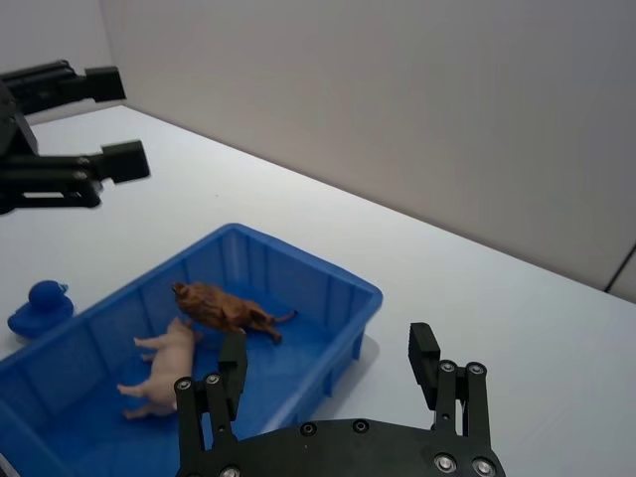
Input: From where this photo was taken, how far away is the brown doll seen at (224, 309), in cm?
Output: Close to 32.8 centimeters.
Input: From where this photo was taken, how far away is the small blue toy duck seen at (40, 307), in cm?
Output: Close to 35.2 centimeters.
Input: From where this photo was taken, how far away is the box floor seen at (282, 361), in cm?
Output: Close to 35.1 centimeters.
